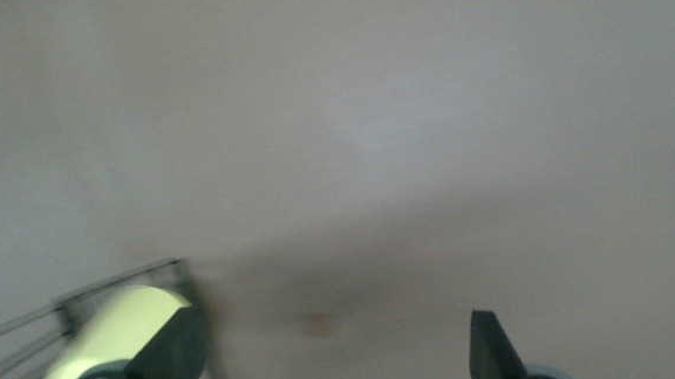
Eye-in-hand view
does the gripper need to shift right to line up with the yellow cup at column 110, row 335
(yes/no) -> No
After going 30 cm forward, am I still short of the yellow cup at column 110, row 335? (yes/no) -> No
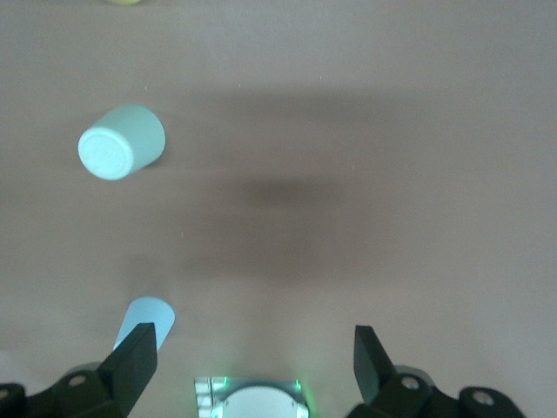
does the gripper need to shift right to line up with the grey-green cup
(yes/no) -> No
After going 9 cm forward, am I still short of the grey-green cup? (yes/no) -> Yes
